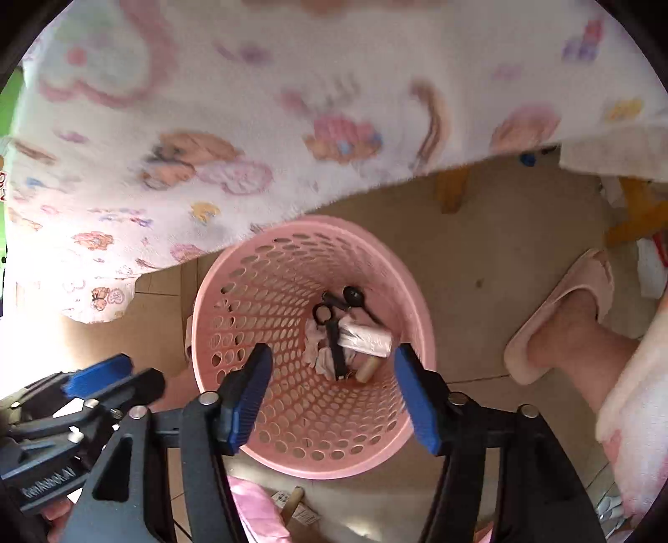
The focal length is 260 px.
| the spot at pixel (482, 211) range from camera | 35.2 cm. |
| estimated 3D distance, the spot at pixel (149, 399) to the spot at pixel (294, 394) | 25.3 cm. |
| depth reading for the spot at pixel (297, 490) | 40.1 cm. |
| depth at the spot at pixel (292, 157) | 7.5 cm. |
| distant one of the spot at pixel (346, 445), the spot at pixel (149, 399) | The spot at pixel (346, 445). |
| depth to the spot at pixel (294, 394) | 33.2 cm. |
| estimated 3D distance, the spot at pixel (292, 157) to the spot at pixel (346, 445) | 25.3 cm. |
